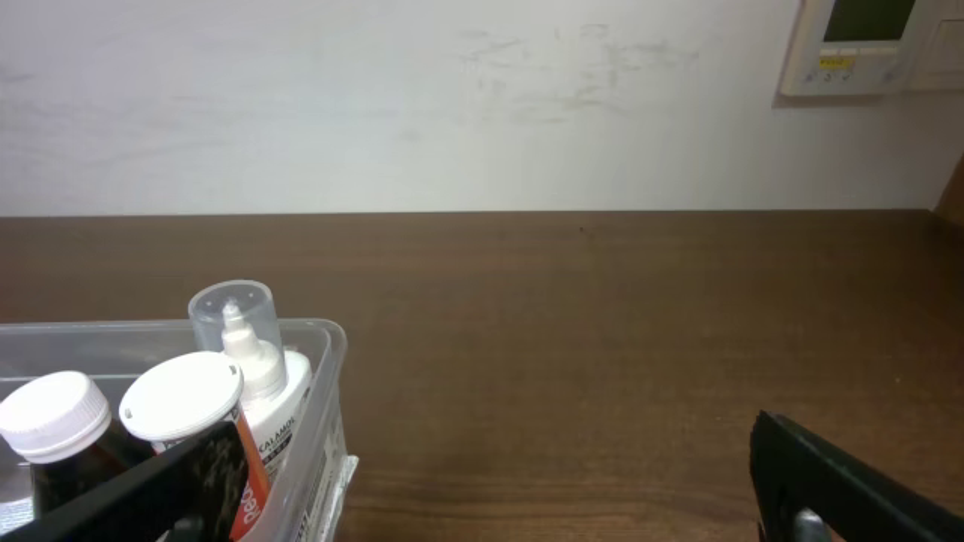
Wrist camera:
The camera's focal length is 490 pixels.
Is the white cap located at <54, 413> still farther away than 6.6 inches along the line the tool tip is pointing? Nope.
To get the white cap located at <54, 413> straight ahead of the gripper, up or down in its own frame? down
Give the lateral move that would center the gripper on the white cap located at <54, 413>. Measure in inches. 6.2 to the left
